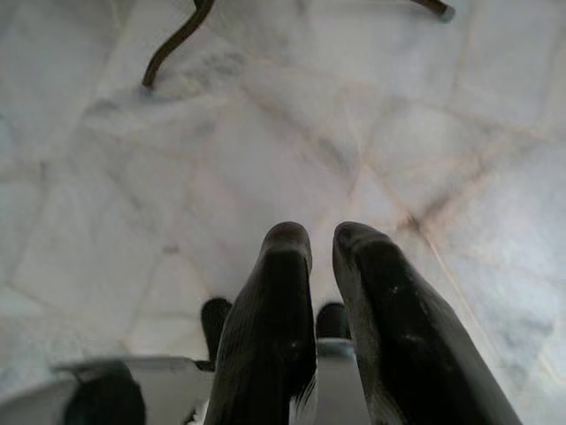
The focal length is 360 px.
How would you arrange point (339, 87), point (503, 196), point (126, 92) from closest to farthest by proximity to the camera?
1. point (503, 196)
2. point (339, 87)
3. point (126, 92)

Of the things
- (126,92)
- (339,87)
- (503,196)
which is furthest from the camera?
(126,92)

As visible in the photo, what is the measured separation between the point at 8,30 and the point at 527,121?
123.4 cm

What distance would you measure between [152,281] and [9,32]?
2.585ft

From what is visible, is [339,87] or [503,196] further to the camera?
[339,87]

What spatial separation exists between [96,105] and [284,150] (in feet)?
1.60

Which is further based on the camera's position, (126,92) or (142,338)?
(126,92)

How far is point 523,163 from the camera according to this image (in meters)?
0.63

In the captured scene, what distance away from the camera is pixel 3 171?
870 mm

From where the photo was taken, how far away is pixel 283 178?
0.70m

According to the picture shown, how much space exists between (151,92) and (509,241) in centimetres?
79.0

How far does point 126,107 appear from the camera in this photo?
82.5 centimetres

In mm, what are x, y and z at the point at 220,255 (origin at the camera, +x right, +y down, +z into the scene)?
(-121, 92, 688)

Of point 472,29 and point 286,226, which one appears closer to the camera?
point 286,226

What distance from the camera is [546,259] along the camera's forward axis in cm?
59.6

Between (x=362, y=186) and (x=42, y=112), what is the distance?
2.622 feet

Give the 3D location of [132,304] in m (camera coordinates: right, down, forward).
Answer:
(-0.301, 0.191, 0.704)

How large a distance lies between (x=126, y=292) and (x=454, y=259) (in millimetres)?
625

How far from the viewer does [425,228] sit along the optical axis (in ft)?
2.09

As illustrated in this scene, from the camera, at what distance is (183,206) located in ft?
2.37

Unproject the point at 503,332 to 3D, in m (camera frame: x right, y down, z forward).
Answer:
(0.367, 0.207, 0.588)

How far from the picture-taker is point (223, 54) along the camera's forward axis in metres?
0.78

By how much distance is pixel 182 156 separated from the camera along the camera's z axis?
2.449 ft
